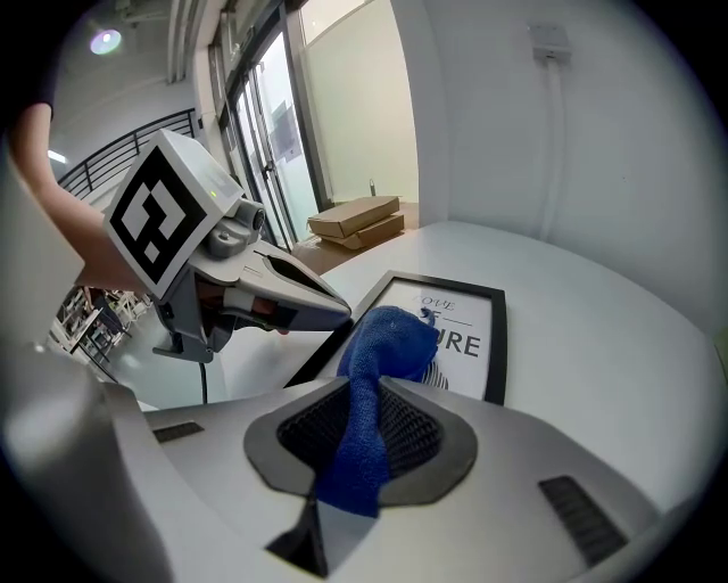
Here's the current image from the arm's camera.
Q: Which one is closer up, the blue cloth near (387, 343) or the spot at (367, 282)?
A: The blue cloth near (387, 343)
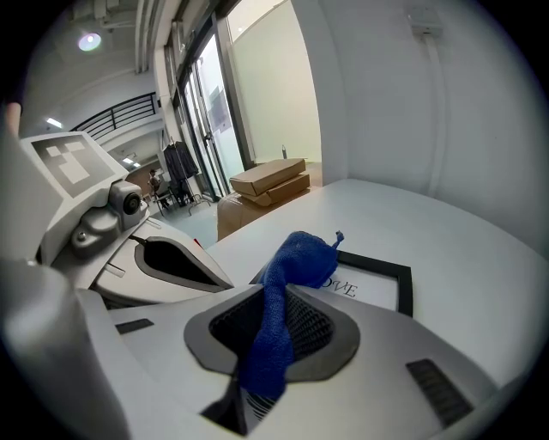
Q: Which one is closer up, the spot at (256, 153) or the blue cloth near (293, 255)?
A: The blue cloth near (293, 255)
